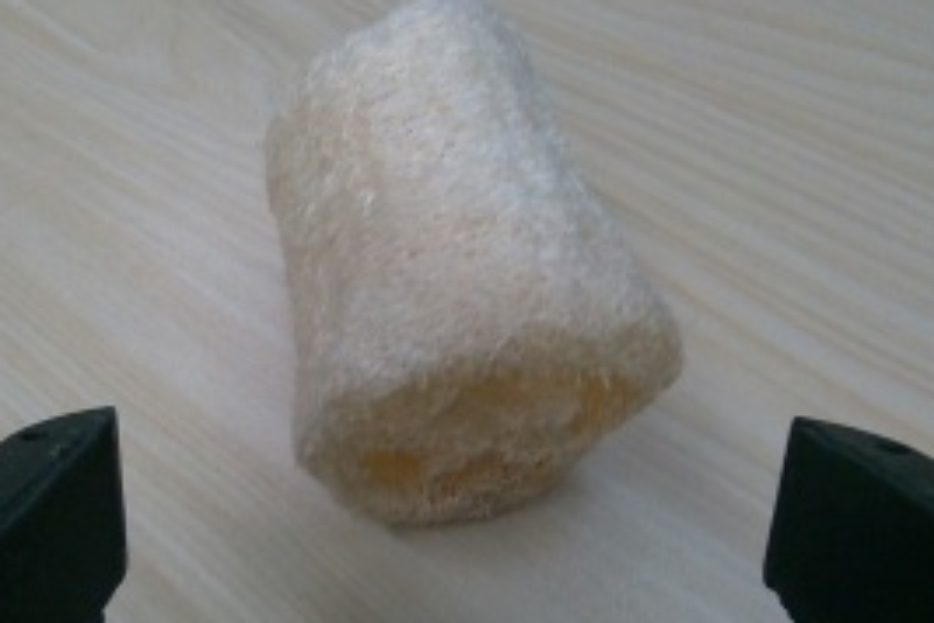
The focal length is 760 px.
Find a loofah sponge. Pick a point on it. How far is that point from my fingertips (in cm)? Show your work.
Where the fingertips would meet: pixel (429, 432), depth ≈ 11.2 cm
Loofah sponge: pixel (487, 334), depth ≈ 10.5 cm
Ahead = object depth − fingertip depth = 10.5 − 11.2 = -0.7 cm
Right of the fingertips ≈ 0.7 cm
Down from the fingertips ≈ -1.4 cm
Distance = √(ahead² + right² + down²) = √((-0.7)² + 0.7² + (-1.4)²) = 1.7 cm
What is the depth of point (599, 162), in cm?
20.1
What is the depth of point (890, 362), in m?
0.171
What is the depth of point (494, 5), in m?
0.231
